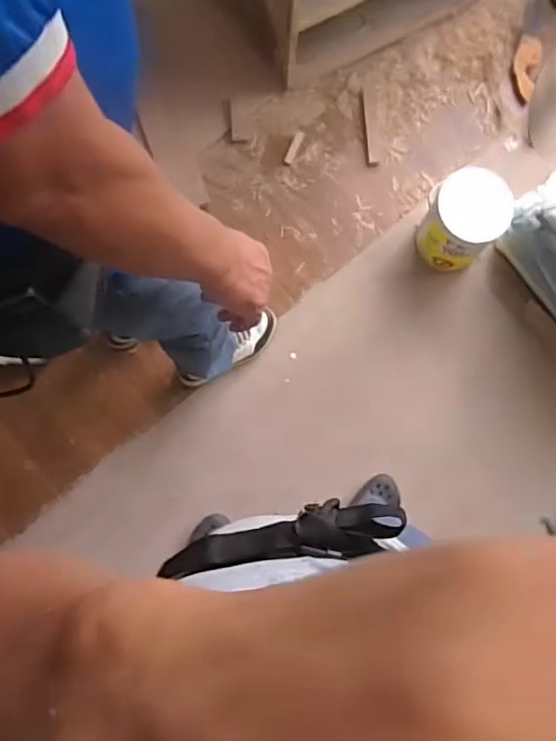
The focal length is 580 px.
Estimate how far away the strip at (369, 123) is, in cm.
148.3
